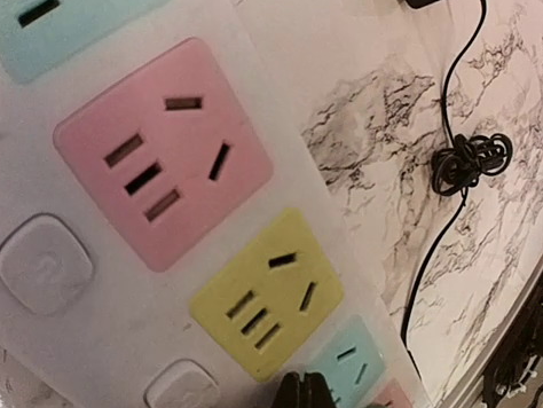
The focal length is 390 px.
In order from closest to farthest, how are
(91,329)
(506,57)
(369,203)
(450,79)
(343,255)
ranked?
(91,329) → (343,255) → (369,203) → (450,79) → (506,57)

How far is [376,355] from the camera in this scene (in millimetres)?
115

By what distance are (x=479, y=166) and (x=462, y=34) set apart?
73 millimetres

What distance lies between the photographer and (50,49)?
0.052m

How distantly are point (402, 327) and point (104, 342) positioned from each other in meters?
0.151

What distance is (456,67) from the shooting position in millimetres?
173

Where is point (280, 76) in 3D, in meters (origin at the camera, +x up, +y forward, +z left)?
(0.040, 0.116, -0.002)

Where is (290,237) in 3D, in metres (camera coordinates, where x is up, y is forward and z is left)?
(-0.008, 0.087, -0.004)

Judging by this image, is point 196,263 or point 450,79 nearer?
point 196,263

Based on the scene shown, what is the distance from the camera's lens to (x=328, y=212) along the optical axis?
93 mm

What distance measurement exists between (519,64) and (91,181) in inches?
11.11

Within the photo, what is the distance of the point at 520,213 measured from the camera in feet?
0.840

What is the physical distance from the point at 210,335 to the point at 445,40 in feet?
0.555

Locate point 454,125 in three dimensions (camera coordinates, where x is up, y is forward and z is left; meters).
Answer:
(0.039, 0.178, -0.092)

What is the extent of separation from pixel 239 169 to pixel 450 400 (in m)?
0.258

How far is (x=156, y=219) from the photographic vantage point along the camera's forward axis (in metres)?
0.068

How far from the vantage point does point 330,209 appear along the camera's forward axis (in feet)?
0.307

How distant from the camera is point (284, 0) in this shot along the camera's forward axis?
11.1cm

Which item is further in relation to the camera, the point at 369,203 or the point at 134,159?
the point at 369,203

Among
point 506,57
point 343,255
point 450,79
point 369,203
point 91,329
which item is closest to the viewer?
point 91,329

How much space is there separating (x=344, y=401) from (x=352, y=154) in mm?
86

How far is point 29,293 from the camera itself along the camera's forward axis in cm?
5.6

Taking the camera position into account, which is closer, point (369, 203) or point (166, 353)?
point (166, 353)
